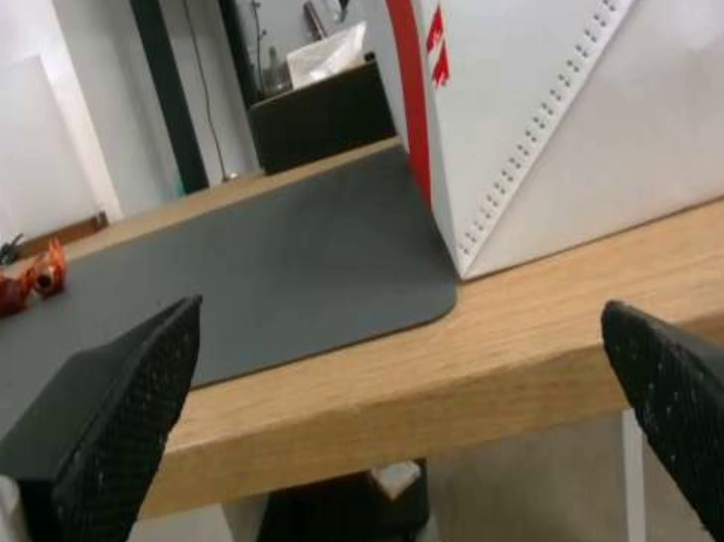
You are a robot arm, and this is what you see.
(1) How far is the spot at (x=221, y=62) from where the picture was taken (cm)? Return JSON.
Solution: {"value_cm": 130}
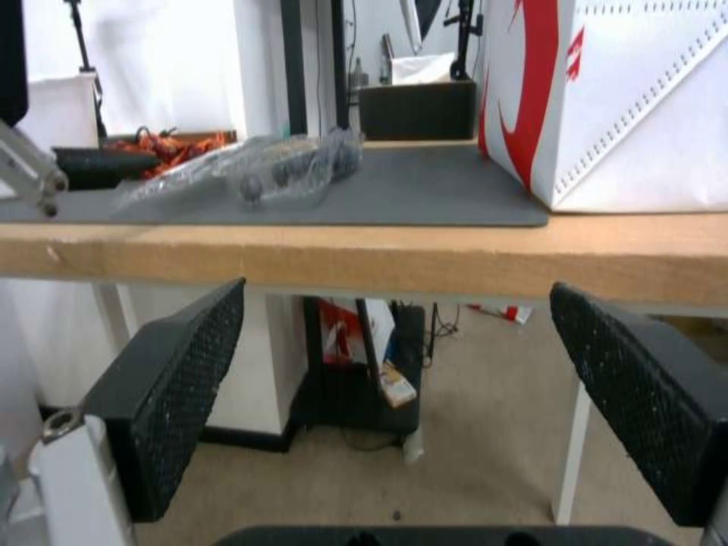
(2) How far is the spot at (x=346, y=428) from where the picture was taken (cm)? Return JSON.
Solution: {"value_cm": 125}
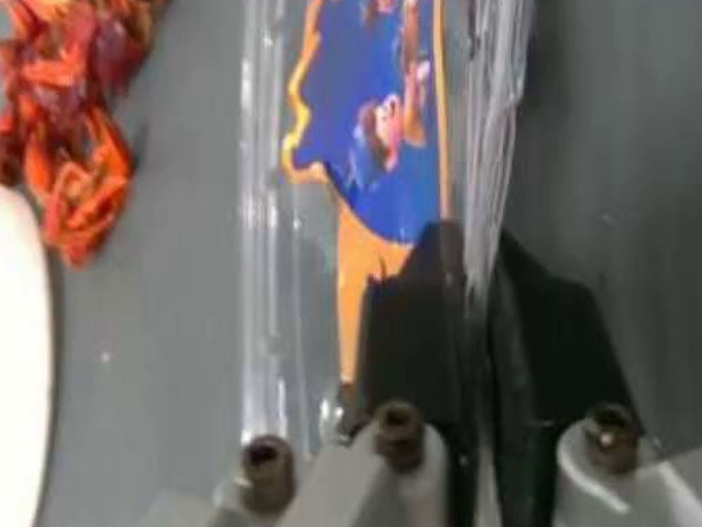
(3) How far is the spot at (x=578, y=87) from where the picture was taken (cm)? Return JSON.
Solution: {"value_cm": 15}
